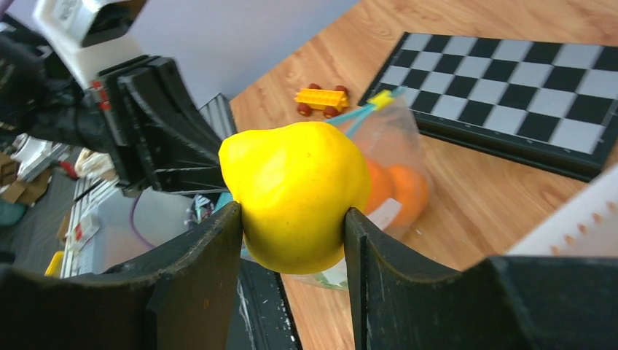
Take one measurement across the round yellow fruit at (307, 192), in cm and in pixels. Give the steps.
Actual size ≈ 5.7 cm
Edge pixels: (242, 215), (368, 172)
Size in the image = √((368 - 242)² + (215 - 172)²) = 133 px
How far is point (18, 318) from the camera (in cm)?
3.9
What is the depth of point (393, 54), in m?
0.523
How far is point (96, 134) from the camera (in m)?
0.243
